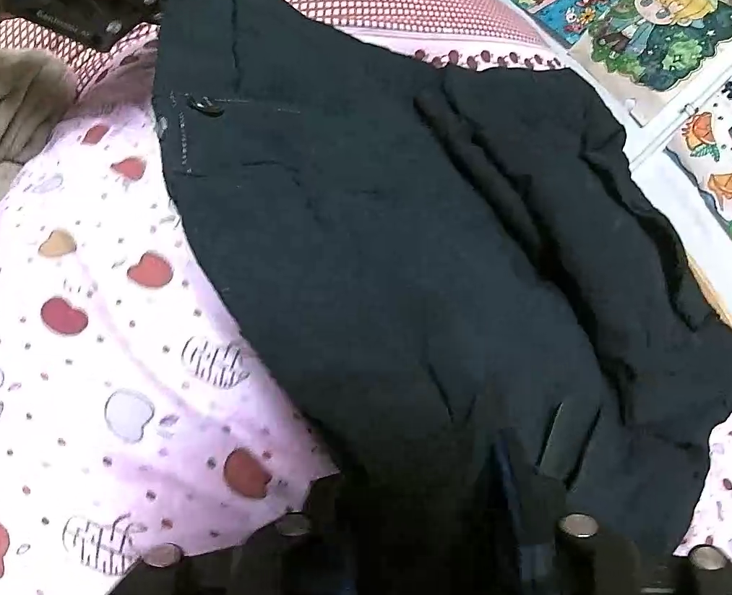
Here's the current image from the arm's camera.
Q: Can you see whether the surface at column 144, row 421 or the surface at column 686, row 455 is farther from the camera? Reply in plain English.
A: I'd go with the surface at column 686, row 455.
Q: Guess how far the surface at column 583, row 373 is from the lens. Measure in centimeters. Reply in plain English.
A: Close to 27 cm.
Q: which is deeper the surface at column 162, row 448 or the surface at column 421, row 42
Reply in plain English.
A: The surface at column 421, row 42 is farther.
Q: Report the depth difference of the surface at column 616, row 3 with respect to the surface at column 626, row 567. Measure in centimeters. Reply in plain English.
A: Close to 64 cm.
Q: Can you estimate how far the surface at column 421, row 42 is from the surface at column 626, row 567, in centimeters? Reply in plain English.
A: That's roughly 54 cm.
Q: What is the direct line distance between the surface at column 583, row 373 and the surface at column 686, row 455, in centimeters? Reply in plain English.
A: About 13 cm.
